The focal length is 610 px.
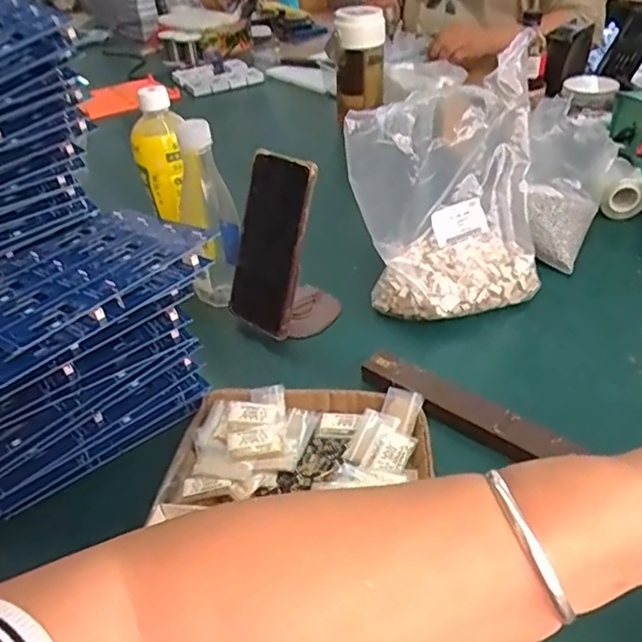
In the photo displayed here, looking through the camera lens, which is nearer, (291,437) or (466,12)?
(291,437)

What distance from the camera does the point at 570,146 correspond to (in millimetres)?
721

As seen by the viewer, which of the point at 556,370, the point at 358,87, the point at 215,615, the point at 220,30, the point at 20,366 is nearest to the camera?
the point at 215,615

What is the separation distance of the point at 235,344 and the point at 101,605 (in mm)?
437

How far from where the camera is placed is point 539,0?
4.007 feet

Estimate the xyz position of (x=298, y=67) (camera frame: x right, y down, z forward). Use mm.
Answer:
(-54, -610, 1465)

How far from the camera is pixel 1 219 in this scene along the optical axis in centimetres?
57.3

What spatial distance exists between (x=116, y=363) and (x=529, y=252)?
408 mm

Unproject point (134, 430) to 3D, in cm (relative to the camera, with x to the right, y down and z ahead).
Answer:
(-15.6, 9.1, 50.5)

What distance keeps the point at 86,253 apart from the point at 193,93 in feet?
2.970

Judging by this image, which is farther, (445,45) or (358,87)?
(445,45)

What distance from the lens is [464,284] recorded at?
598 mm

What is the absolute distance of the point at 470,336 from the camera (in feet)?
2.016

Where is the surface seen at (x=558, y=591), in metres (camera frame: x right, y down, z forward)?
(0.085, 0.097, 0.219)

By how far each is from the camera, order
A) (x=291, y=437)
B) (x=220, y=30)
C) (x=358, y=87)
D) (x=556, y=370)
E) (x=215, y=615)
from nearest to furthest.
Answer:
(x=215, y=615) < (x=291, y=437) < (x=556, y=370) < (x=358, y=87) < (x=220, y=30)

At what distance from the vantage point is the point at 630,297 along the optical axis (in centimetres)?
62.9

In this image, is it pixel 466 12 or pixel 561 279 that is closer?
pixel 561 279

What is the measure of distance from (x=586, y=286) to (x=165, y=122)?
46.8 cm

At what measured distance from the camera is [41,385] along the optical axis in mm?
444

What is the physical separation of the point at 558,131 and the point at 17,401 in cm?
63.5

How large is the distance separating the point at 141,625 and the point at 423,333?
45.6 cm

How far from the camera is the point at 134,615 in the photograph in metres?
0.215

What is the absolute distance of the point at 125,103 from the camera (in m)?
1.309
